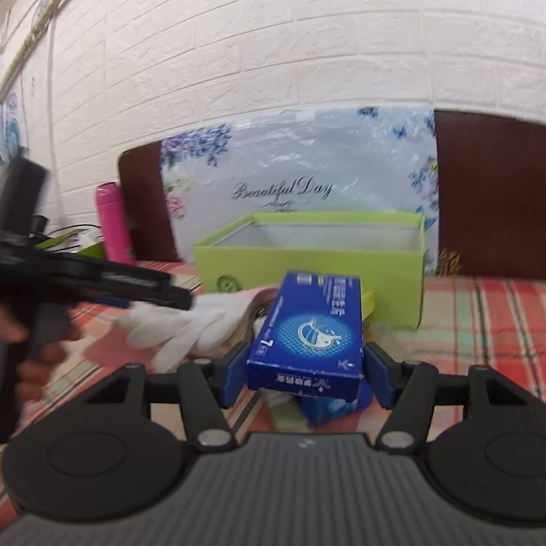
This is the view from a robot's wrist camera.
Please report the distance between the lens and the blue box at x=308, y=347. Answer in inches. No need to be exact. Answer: It's roughly 5 inches from the lens.
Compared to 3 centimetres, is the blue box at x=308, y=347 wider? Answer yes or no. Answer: yes
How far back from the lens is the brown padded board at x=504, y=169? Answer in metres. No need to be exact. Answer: Approximately 0.36 metres.
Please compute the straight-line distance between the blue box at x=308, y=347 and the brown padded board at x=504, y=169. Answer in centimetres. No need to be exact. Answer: That's roughly 40 centimetres.
